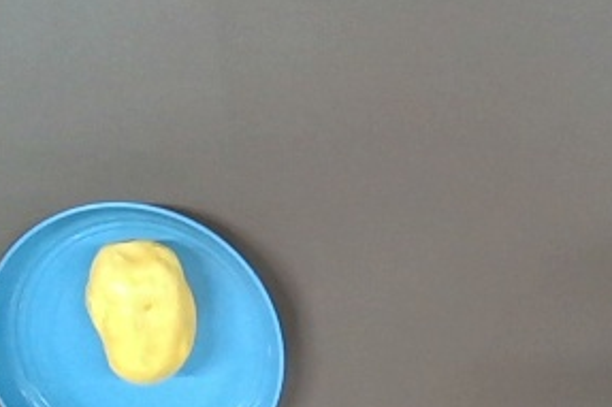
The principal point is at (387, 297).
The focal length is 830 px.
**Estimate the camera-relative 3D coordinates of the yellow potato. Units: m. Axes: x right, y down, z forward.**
(-0.147, 0.010, 0.493)

